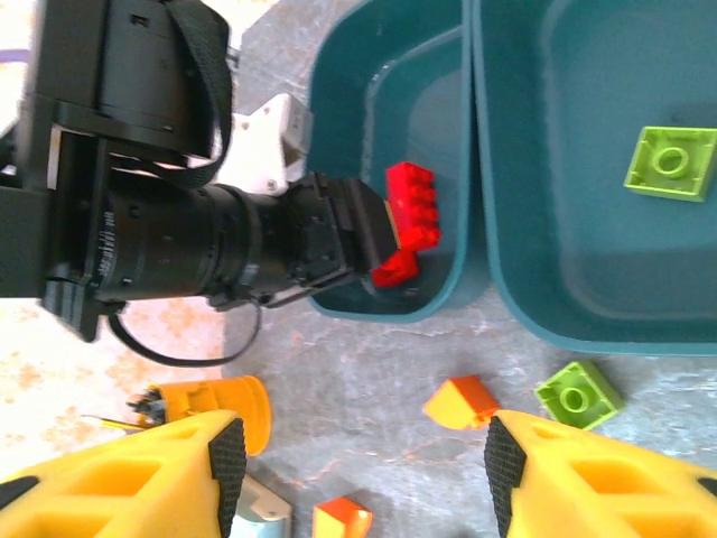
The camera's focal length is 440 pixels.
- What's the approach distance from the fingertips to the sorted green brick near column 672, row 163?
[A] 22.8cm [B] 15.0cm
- B
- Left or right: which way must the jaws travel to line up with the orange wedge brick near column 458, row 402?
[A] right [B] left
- A
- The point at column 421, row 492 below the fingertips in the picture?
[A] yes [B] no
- A
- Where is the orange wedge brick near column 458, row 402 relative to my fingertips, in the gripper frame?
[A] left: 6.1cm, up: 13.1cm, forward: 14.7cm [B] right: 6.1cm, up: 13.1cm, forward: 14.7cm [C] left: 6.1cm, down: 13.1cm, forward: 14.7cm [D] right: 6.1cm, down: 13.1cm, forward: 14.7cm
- D
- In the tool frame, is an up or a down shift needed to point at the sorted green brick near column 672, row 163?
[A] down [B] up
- B
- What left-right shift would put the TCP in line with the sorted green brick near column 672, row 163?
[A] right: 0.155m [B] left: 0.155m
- A
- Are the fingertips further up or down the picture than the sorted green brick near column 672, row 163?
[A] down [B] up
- A
